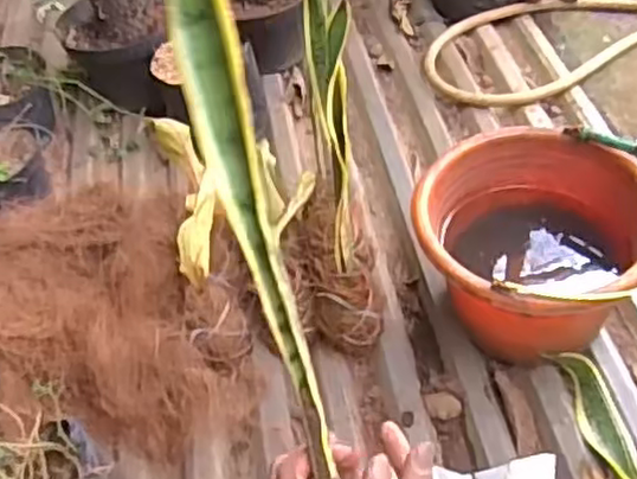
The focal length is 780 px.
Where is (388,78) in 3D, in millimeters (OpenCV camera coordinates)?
(124, -282, 1342)

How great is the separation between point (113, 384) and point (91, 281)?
0.568ft

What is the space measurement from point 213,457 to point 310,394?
51.6 centimetres

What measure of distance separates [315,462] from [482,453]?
19.50 inches

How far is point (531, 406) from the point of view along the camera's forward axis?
35.71 inches

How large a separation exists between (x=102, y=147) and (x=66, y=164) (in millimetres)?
61

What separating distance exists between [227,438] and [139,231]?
12.33 inches

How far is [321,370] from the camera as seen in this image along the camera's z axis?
974 mm

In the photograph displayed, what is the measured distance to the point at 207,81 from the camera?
1.360ft

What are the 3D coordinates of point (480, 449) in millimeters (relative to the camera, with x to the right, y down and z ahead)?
(186, 239, 894)

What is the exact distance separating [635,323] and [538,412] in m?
0.19

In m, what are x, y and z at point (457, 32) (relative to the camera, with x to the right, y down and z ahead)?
(0.257, -0.381, 1.397)

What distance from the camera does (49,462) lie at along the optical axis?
838mm

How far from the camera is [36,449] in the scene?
0.84m

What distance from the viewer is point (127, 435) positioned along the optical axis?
94.8 centimetres

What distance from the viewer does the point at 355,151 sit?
1.22 meters

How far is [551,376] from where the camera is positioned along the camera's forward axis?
93.3 centimetres

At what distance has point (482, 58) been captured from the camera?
4.428 ft
